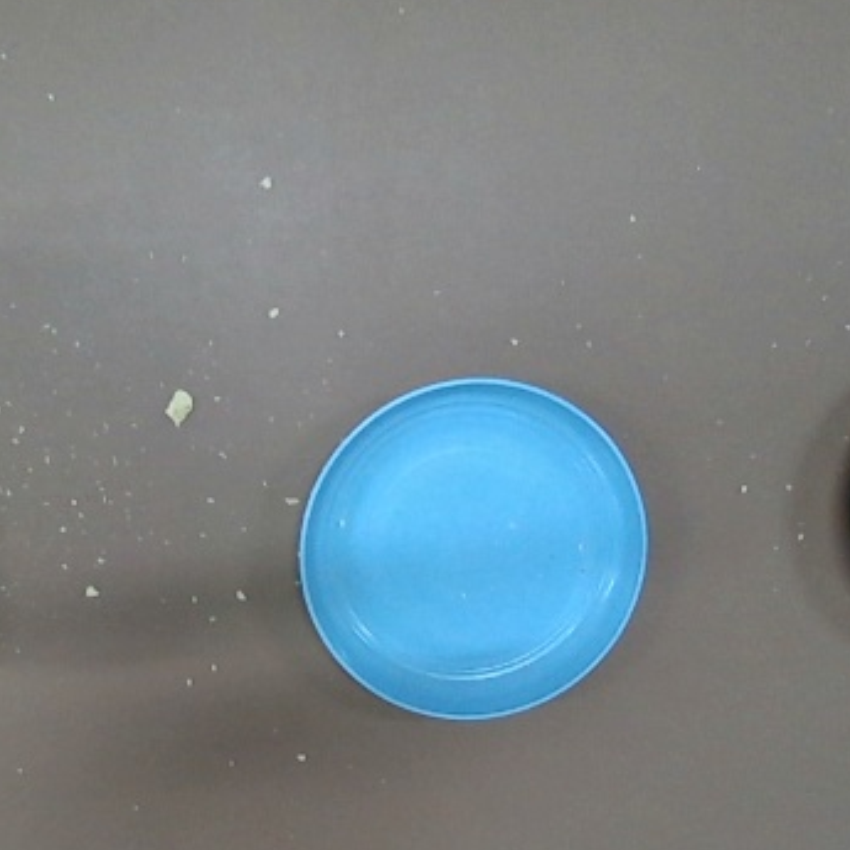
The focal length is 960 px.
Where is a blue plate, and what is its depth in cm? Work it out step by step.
Pixel: (476, 530)
Opposite edges: (301, 549), (644, 549)
Apparent span = 644 − 301 = 343 px
True span ≈ 19.8 cm
Distance = focal length × true span ÷ apparent span = 960 × 19.8 ÷ 343 = 55.4 cm
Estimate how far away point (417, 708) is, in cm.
56.8
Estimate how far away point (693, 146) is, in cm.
52.2
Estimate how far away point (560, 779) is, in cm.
59.9
